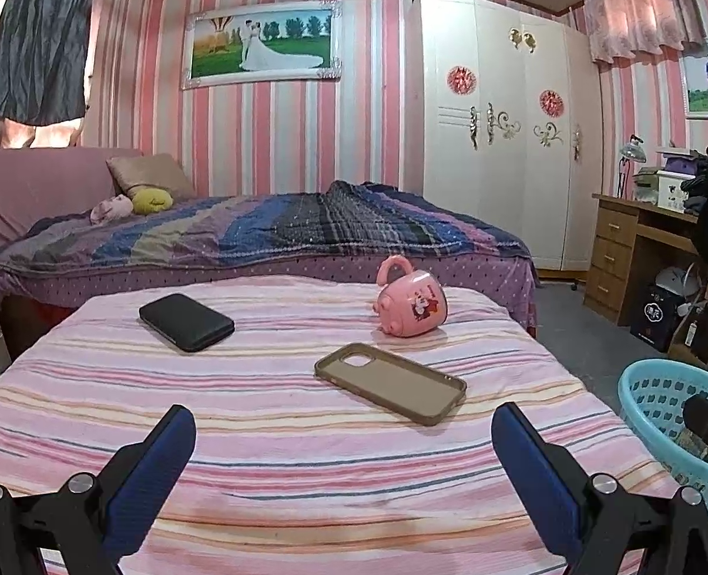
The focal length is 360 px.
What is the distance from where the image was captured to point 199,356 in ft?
1.290

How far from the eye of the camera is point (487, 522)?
0.189 metres

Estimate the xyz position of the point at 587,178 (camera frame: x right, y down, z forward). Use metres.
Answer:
(1.862, -0.893, 2.376)

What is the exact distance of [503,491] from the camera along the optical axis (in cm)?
21.5

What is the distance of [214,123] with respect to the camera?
2.639m

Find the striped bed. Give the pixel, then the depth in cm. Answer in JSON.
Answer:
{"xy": [312, 491], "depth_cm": 22.1}

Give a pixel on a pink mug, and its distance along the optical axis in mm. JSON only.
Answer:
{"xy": [410, 306], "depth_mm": 435}

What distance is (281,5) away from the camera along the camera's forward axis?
7.683 feet

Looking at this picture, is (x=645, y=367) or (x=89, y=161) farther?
(x=89, y=161)

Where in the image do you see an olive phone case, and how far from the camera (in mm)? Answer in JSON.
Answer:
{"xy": [390, 383], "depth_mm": 356}

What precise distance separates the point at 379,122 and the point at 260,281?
2588mm

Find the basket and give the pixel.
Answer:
(656, 403)

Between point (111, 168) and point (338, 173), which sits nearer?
point (111, 168)

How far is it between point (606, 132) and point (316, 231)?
9.011ft

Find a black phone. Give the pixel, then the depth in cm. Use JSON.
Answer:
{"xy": [186, 322], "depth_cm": 44.5}

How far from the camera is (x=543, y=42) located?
2056 millimetres

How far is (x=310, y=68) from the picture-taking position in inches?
100.86

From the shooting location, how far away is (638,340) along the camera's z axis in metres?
1.549

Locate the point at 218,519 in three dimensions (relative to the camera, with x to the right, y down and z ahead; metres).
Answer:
(-0.086, 0.148, 0.186)

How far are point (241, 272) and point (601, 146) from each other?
293.4 cm

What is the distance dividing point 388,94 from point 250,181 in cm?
135.3
